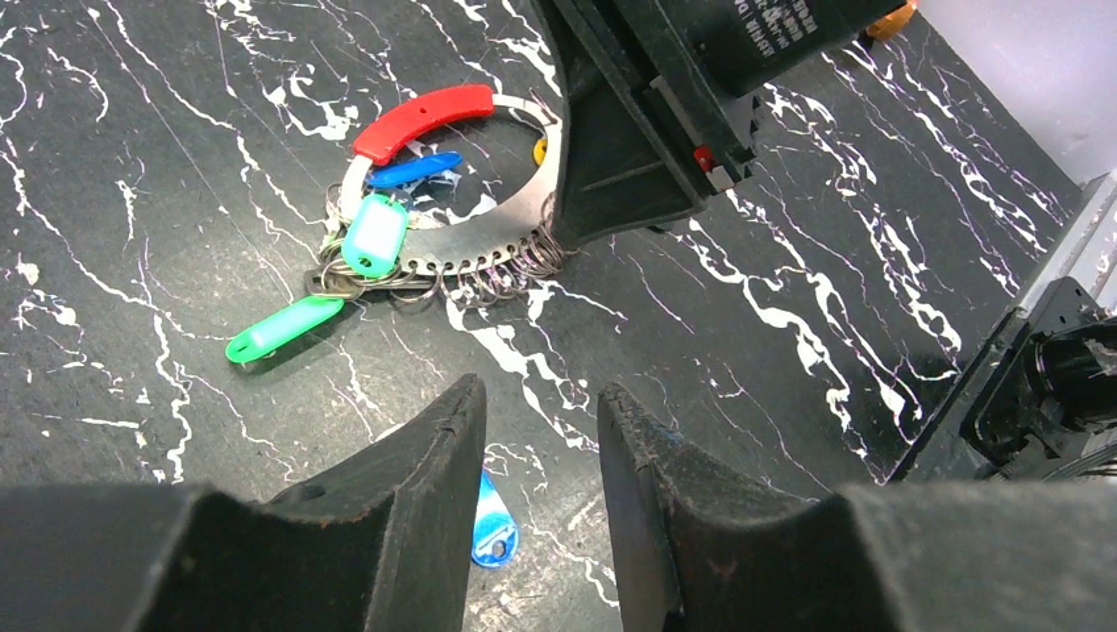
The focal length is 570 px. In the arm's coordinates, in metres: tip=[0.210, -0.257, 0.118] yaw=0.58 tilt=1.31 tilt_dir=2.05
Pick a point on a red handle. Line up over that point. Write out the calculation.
Red handle: at (444, 105)
Going straight down, the gripper lands at: (457, 456)
Error right in the image: about -0.022 m
Error up in the image: about 0.167 m
Image right, in the arm's axes = (cos(yaw), sin(yaw)) = (cos(0.58), sin(0.58)) = (0.836, 0.548)
Image up, in the arm's axes = (-sin(yaw), cos(yaw)) = (-0.548, 0.836)
Move = error right * image right + error up * image up = -0.022 * (0.836, 0.548) + 0.167 * (-0.548, 0.836) = (-0.110, 0.128) m
New position = tip + move = (0.210, -0.257) + (-0.110, 0.128) = (0.100, -0.129) m
Length of the move = sqrt((-0.110)^2 + 0.128^2) = 0.169 m
Lined up already (within 0.02 m)? 0.169 >= 0.02, so no
